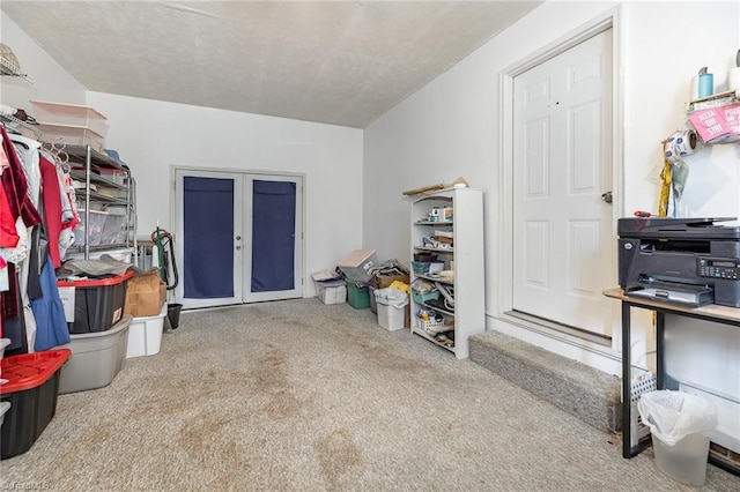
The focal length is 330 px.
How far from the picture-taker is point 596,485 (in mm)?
1421

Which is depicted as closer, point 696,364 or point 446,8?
point 696,364

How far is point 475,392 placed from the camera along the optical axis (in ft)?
7.36

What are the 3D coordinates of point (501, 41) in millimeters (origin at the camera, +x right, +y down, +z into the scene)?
(1138, -1780, 2826)

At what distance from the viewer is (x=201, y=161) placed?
4.55m

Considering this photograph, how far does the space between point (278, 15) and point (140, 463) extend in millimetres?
3046

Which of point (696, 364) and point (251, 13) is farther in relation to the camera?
point (251, 13)

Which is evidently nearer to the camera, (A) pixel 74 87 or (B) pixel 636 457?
(B) pixel 636 457

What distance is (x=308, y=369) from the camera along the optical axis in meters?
2.63

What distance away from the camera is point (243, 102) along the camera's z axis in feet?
14.3

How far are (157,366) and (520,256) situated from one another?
10.3 ft

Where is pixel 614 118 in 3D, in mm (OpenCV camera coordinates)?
(1498, -783, 1997)

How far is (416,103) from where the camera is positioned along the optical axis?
406 cm

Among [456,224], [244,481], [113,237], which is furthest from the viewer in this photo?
[113,237]

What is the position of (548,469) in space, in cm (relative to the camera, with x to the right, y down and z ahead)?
(83, 104, 152)

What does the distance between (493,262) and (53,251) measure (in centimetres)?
331

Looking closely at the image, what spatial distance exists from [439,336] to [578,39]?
258 cm

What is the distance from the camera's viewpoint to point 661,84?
1807mm

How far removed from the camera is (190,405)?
6.79ft

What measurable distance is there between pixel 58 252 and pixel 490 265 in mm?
3316

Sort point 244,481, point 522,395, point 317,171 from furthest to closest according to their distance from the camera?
point 317,171 → point 522,395 → point 244,481

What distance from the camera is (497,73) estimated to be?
287 centimetres

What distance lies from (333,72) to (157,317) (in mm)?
3001
